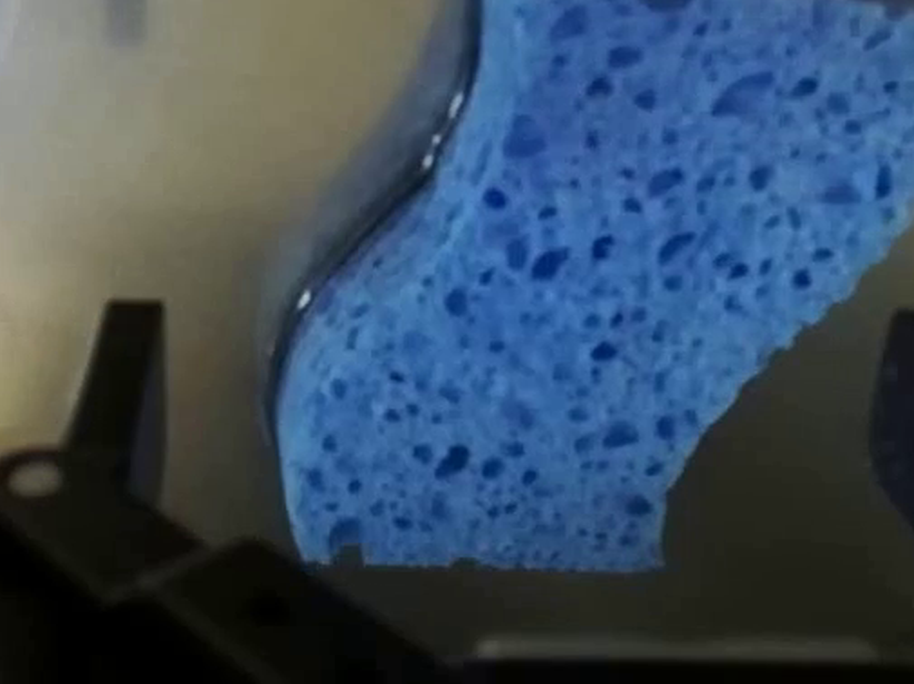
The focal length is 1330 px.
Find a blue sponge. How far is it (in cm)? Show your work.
Position in the image: (605, 227)
Edges: (388, 172), (790, 346)
Apparent span = √((790 − 388)² + (346 − 172)²) = 438 px
Real span ≈ 6.7 cm
Distance from the camera = focal length × real span / apparent span = 1330 × 6.7 / 438 = 20.3 cm
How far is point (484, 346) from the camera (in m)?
0.199
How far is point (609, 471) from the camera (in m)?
0.218
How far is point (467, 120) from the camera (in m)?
0.191
